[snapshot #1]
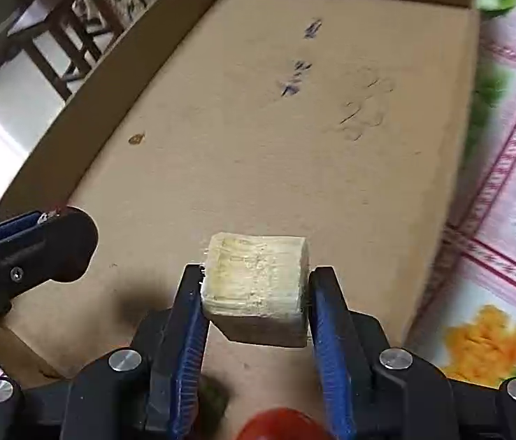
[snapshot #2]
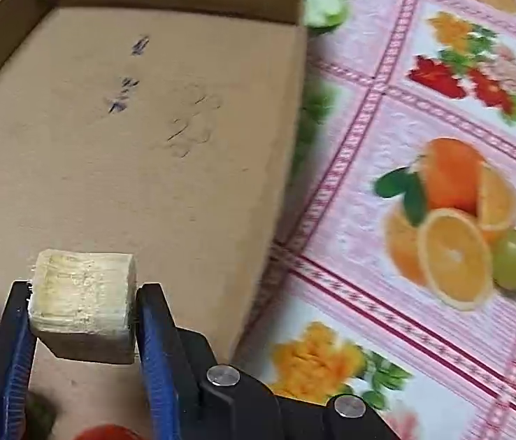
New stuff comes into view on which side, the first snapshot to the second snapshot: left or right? Right.
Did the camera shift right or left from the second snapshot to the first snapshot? Left.
